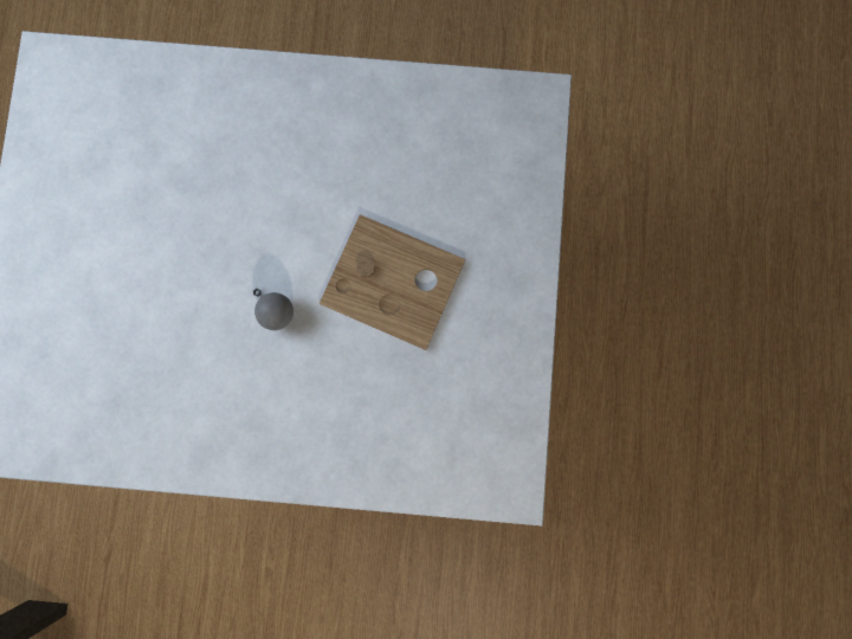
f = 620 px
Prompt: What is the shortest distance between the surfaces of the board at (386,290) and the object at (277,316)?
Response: Around 0.045 metres

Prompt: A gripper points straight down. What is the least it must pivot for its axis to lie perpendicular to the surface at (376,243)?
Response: Around 0°

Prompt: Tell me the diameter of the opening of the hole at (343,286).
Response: Around 0.027 metres

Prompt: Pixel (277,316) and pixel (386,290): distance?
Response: Around 0.195 metres

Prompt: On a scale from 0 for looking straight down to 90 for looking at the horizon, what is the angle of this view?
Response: Around 6°

